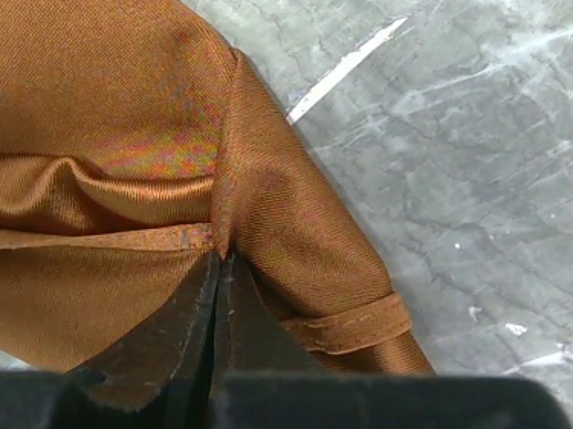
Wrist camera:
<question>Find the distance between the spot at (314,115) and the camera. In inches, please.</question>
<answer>5.7 in</answer>
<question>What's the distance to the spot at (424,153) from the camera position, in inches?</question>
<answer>5.8 in</answer>
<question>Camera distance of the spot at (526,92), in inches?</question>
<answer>5.5 in</answer>
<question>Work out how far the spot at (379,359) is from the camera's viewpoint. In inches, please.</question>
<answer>5.9 in</answer>
